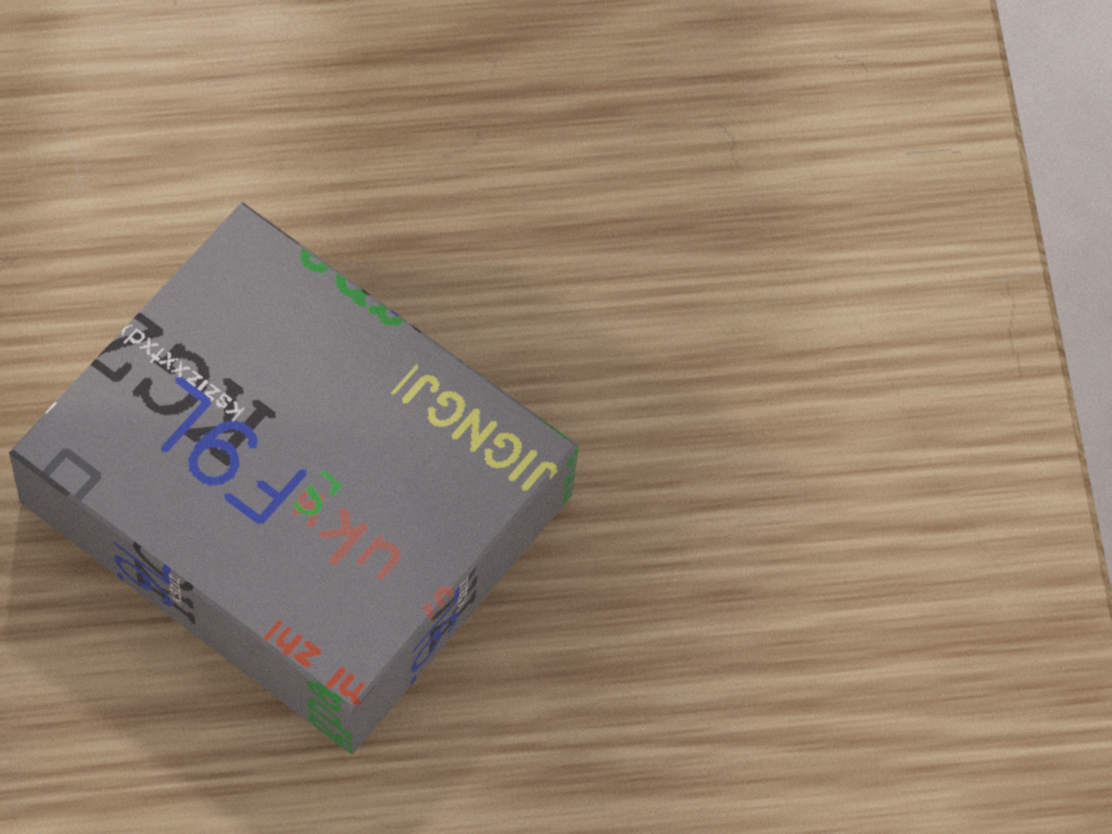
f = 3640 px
What's the range from the camera to the box at (295, 474)?

72.5 centimetres

Guess how far pixel (251, 331) is from the lens.

73.8 centimetres

How far does pixel (870, 816) lie from the point of view of this shot?

73.1 centimetres

Give the 3D distance separating pixel (251, 331) and the box at (295, 474).

3.3 centimetres

How far from the camera would you say pixel (267, 482) is?

72.4 centimetres

Pixel (267, 482) to pixel (299, 676), how far?

4.1 centimetres

Depth of pixel (530, 780) from the viewer?

73.0 centimetres

